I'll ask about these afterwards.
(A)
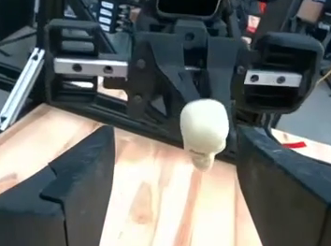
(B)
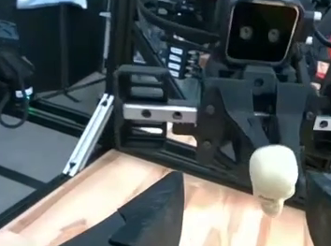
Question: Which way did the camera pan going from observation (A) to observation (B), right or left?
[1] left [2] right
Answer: 1

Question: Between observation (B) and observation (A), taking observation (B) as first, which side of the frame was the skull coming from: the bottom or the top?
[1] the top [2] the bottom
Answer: 2

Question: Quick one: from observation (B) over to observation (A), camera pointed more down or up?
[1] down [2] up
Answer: 1

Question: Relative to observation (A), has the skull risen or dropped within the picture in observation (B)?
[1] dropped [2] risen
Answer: 1

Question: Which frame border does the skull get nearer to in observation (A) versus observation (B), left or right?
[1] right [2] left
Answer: 2

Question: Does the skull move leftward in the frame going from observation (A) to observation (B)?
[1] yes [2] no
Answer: 2

